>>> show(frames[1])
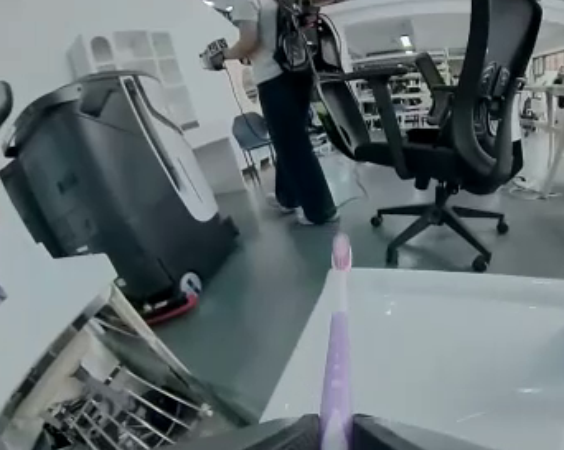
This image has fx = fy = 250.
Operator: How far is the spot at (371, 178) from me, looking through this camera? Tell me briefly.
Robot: Depth: 2.2 m.
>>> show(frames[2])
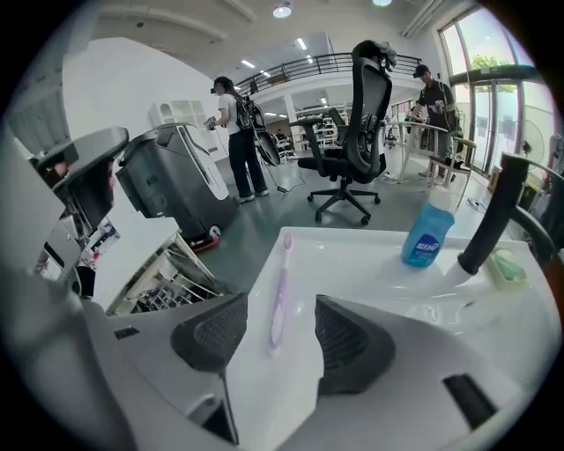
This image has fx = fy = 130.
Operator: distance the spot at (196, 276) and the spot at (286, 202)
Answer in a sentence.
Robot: I'd say 1.1 m.
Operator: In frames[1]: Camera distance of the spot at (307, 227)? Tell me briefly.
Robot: 1.5 m, roughly.
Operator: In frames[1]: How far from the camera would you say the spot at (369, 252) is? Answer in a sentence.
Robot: The depth is 1.1 m.
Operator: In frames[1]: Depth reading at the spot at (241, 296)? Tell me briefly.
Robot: About 1.1 m.
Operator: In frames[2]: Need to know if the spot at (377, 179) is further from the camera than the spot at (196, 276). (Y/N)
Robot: Y
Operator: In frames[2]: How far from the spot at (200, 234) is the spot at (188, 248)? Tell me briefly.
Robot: Roughly 0.5 m.
